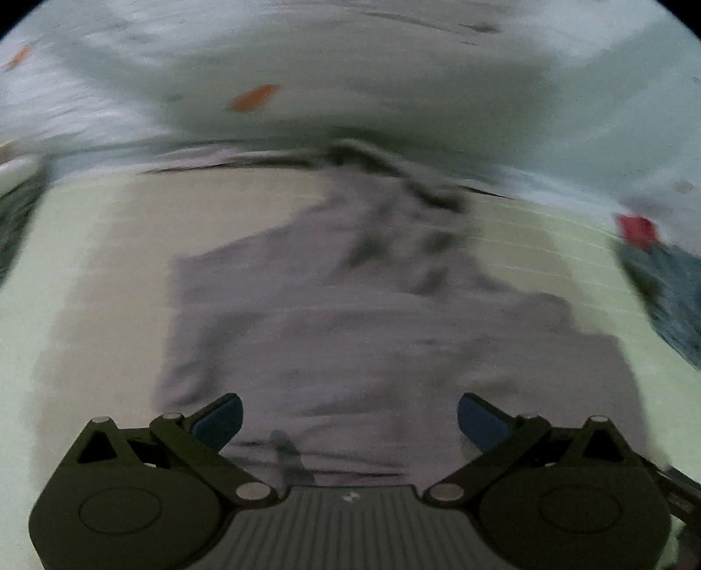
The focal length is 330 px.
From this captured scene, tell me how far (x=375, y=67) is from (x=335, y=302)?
275mm

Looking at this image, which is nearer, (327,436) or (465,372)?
(327,436)

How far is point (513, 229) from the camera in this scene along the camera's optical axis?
1.289 ft

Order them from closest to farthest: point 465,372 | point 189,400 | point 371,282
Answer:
point 189,400 < point 465,372 < point 371,282

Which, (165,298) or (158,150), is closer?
(165,298)

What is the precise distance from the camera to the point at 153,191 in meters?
0.358

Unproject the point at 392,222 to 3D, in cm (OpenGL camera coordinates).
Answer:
(4.0, 9.7, -31.4)

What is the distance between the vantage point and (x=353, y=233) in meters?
0.289

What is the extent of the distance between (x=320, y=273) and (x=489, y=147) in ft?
1.067

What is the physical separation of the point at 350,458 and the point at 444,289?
0.532ft

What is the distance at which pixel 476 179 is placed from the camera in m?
0.438

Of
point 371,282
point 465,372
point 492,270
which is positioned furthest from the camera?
point 492,270

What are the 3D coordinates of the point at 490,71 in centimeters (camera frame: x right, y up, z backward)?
(16.4, 29.3, -27.9)

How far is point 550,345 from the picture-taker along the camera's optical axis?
271mm

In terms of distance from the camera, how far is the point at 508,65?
26.7 centimetres

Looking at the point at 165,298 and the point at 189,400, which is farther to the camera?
the point at 165,298

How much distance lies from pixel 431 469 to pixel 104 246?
396 mm

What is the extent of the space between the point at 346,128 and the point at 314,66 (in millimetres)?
94

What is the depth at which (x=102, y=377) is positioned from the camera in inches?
8.22

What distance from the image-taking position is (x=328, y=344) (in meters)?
0.242

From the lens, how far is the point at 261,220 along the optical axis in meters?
0.338

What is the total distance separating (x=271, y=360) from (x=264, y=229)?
166 millimetres

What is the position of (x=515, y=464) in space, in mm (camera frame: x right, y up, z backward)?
(41, -36, -69)
